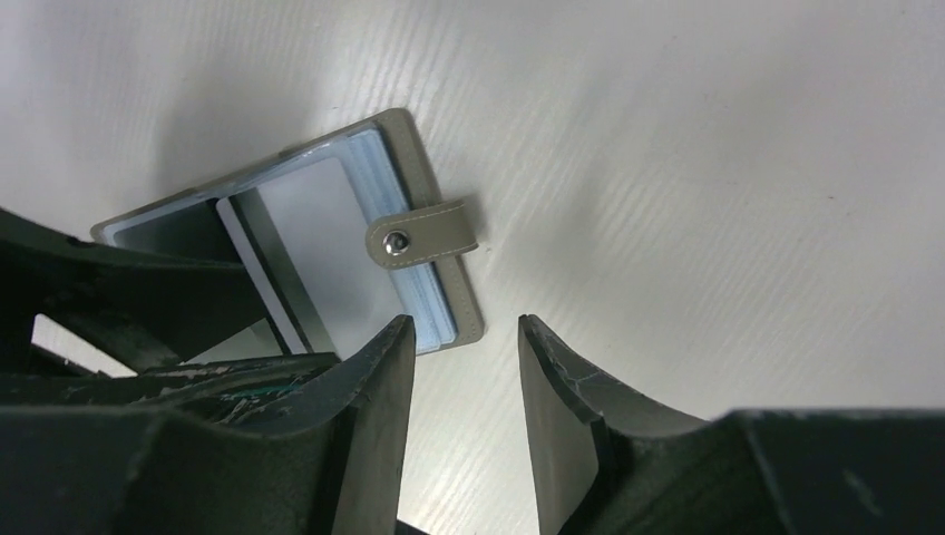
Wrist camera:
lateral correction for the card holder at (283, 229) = left: 7.6 cm
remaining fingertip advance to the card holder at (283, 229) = 5.8 cm
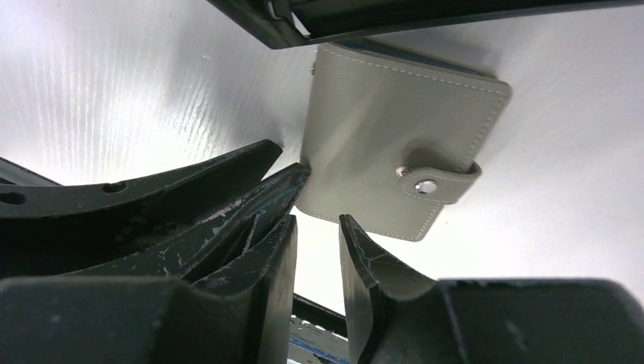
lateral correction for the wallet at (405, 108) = right: 3.7 cm
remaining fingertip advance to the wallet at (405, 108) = 2.8 cm
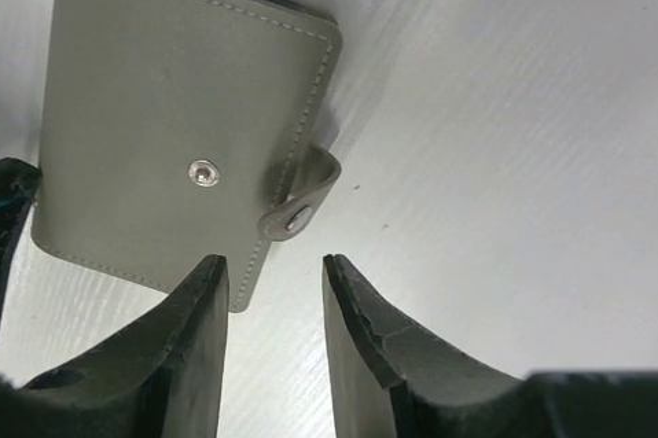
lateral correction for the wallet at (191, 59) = left: 2.2 cm
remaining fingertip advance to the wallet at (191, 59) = 4.7 cm
